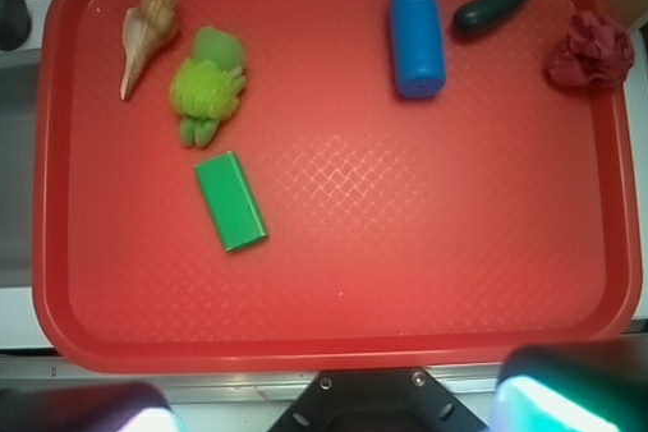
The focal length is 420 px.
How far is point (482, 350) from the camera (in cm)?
27.4
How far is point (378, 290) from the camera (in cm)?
28.9
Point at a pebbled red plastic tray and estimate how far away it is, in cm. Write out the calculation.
Location: (340, 317)
Edge pixels: (37, 159), (630, 159)
Span in the image = 630 - 37 = 593 px
Physical span ≈ 40.9 cm
Depth = focal length * physical span / span in the image = 420 * 40.9 / 593 = 29.0 cm
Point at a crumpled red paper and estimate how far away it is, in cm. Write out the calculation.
Location: (588, 53)
Edge pixels: (574, 87), (614, 23)
Span in the image = sqrt((614 - 574)^2 + (87 - 23)^2) = 75 px
Physical span ≈ 4.6 cm
Depth = focal length * physical span / span in the image = 420 * 4.6 / 75 = 25.8 cm
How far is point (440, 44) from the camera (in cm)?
27.7
